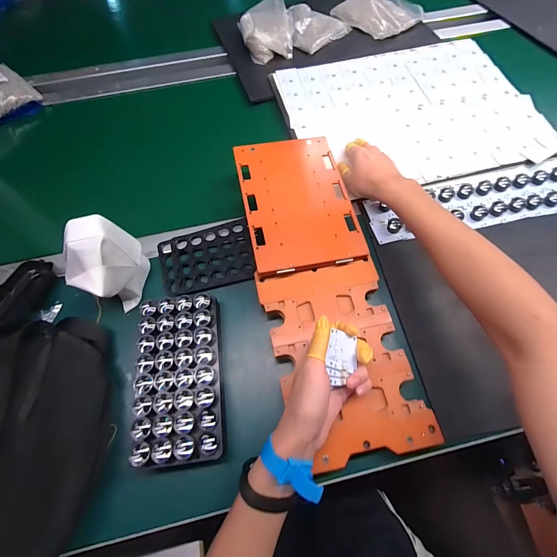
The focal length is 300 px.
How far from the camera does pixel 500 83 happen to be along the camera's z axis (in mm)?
623

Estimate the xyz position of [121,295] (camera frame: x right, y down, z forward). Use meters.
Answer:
(-0.236, 0.025, 0.450)

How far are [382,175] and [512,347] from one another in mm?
267

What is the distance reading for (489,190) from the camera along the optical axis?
0.509m

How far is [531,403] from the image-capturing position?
10.67 inches

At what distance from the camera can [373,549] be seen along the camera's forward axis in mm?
461

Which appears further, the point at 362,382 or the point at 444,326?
the point at 444,326

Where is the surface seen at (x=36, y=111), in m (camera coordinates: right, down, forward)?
(-0.534, -0.368, 0.641)

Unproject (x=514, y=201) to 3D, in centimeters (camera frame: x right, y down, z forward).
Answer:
(38.0, -12.6, 49.0)

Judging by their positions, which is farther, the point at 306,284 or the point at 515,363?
the point at 306,284

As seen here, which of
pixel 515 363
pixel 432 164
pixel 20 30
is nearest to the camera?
pixel 515 363

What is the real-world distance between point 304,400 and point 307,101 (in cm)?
57.7

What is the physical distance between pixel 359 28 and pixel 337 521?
100.1 centimetres

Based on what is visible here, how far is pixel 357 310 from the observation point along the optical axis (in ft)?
1.339

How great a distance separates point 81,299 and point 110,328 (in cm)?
7.4

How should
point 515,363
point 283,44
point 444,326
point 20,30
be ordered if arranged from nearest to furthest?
point 515,363
point 444,326
point 283,44
point 20,30

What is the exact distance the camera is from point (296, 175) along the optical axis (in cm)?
47.3

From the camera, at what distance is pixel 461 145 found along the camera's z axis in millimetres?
554

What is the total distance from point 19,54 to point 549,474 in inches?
53.72

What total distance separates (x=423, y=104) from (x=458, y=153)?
0.141m

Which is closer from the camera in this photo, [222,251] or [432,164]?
[222,251]

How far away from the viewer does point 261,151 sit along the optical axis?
491 mm

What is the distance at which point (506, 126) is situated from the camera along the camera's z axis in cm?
57.1
